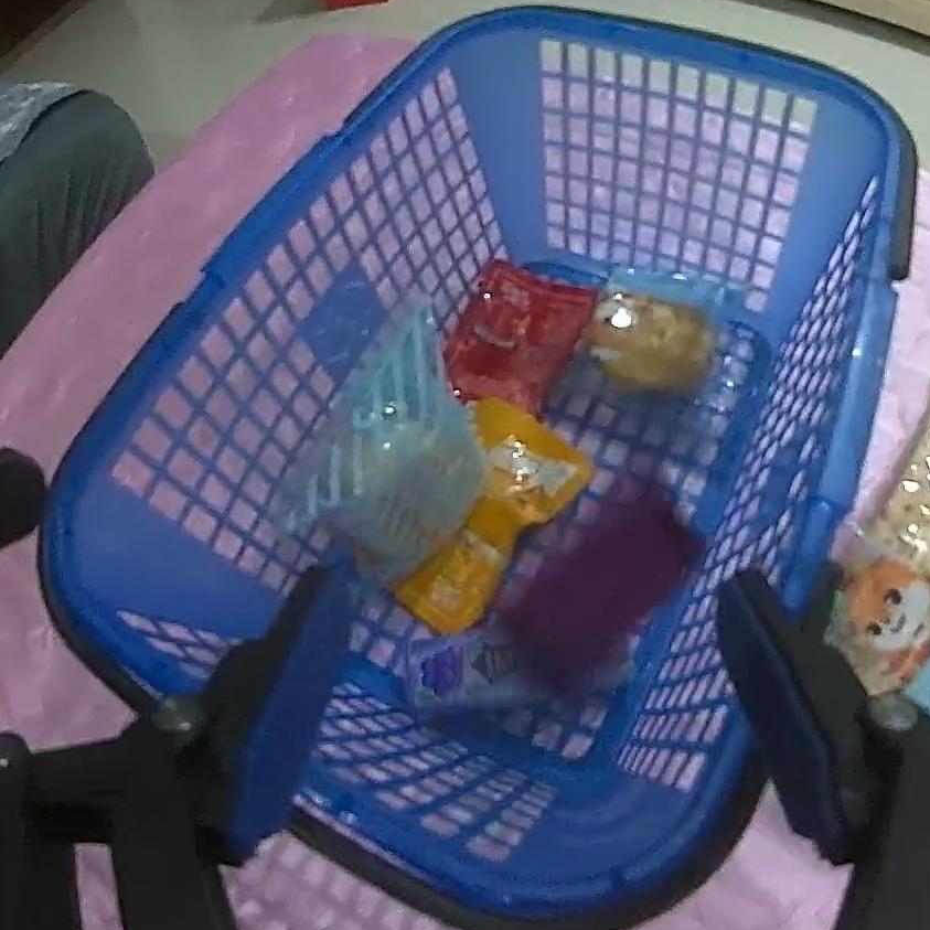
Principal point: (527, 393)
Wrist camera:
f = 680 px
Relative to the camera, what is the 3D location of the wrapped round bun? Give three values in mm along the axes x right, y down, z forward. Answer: (48, -26, 269)
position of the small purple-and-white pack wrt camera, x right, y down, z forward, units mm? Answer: (-21, 89, 211)
